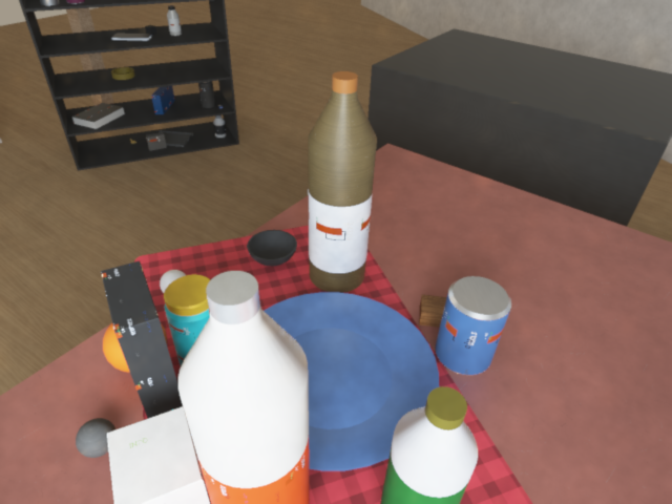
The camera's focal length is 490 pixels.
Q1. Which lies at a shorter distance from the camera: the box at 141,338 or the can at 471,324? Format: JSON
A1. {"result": "box"}

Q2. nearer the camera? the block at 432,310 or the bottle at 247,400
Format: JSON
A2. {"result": "bottle"}

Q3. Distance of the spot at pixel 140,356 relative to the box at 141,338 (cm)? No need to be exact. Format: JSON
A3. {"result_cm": 2}

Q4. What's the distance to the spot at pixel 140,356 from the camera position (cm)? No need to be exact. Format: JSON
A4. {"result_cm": 44}

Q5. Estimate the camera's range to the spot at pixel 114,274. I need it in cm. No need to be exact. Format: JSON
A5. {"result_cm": 47}

